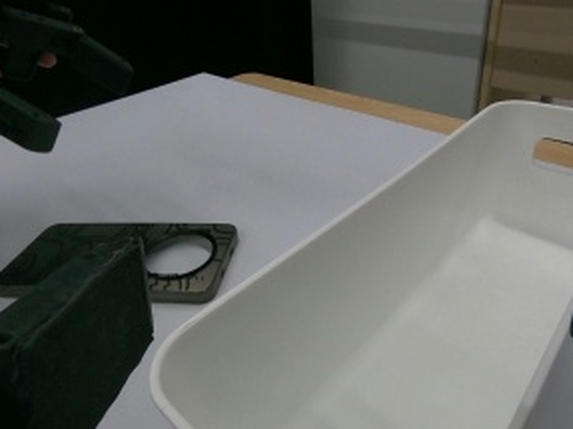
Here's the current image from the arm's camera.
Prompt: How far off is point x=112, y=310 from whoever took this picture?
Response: Depth: 0.08 meters.

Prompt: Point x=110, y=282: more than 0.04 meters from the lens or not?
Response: Yes

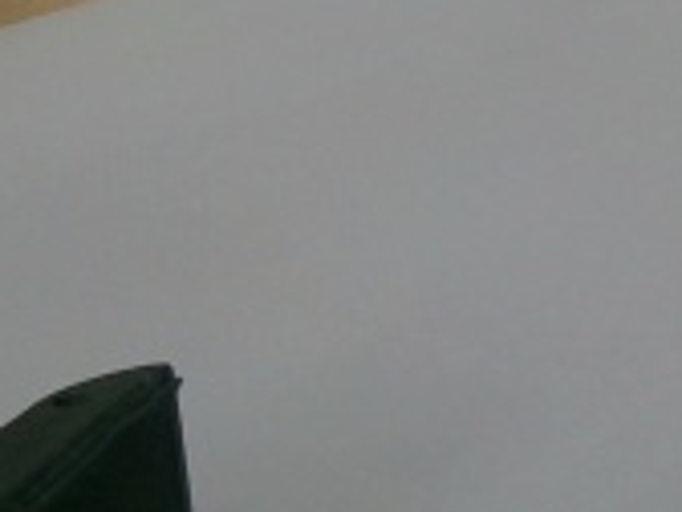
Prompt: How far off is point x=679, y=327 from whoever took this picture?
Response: Depth: 0.22 meters.

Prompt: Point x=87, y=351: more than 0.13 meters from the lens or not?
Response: Yes

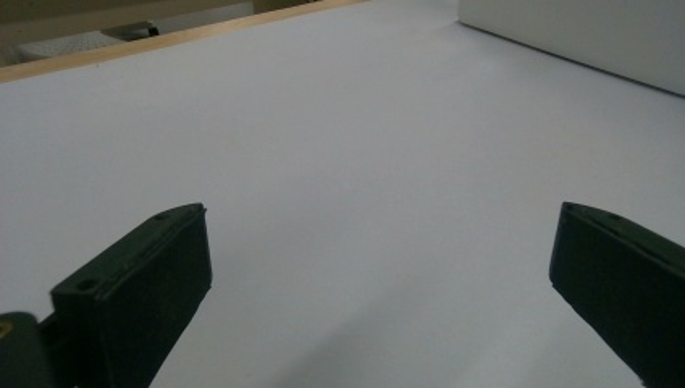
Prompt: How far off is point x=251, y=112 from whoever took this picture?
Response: Depth: 0.28 meters.

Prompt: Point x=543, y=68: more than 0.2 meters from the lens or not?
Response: Yes

